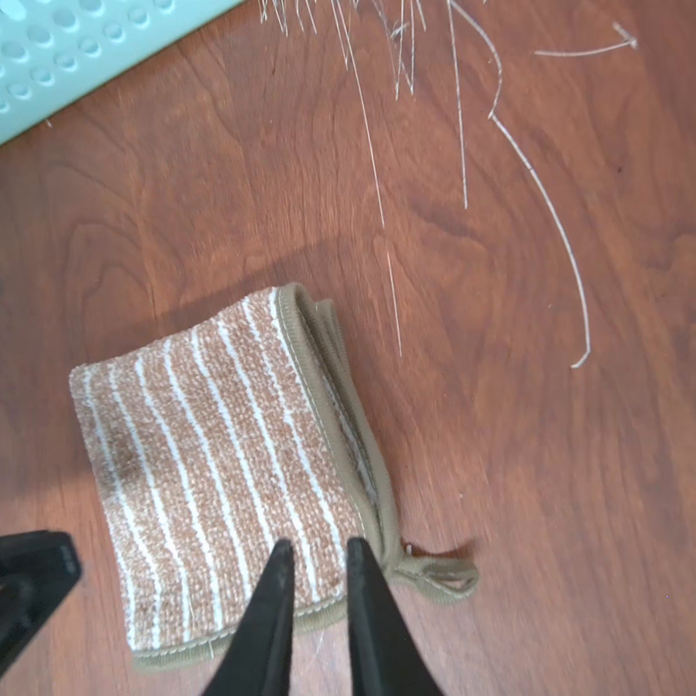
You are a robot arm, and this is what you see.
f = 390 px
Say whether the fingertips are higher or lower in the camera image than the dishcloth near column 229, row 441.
The fingertips are lower in the camera image.
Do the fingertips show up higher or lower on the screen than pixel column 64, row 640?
The fingertips are higher in the image.
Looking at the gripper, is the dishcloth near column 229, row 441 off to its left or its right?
With the gripper as reference, the dishcloth near column 229, row 441 sits to the left.
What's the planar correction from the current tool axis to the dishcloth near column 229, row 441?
In the gripper frame, pointing the fingers straight at the dishcloth near column 229, row 441 calls for a shift of 1.8 in left and 1.2 in down.
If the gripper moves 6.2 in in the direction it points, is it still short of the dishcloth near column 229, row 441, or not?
No
